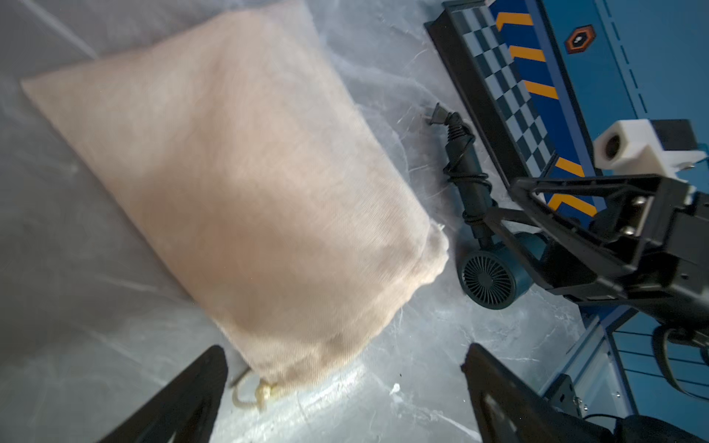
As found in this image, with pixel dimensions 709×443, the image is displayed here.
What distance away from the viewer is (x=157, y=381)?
15.7 centimetres

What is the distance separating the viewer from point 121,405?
14.7cm

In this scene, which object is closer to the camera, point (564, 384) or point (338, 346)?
point (338, 346)

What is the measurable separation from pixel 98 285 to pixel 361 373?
0.677ft

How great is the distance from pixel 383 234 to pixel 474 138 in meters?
0.24

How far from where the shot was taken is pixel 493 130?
409 millimetres

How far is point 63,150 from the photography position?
15.6 cm

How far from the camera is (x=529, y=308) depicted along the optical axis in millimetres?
396

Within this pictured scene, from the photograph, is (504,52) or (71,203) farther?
(504,52)

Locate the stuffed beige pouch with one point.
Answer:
(237, 184)

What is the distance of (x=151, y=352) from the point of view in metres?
0.16

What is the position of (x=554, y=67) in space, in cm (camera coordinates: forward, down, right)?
(53.0, -30.0, 44.4)

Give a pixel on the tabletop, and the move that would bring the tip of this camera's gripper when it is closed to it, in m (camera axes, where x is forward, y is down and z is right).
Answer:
[421, 364], offset (0.170, 0.097, 0.080)

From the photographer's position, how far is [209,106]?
0.504ft

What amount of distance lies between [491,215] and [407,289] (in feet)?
0.50

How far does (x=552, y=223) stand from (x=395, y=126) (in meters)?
0.20

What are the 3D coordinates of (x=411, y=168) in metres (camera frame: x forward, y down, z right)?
(0.320, -0.059, 0.084)

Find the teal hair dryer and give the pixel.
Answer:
(495, 277)

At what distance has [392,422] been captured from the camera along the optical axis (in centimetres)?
23.5
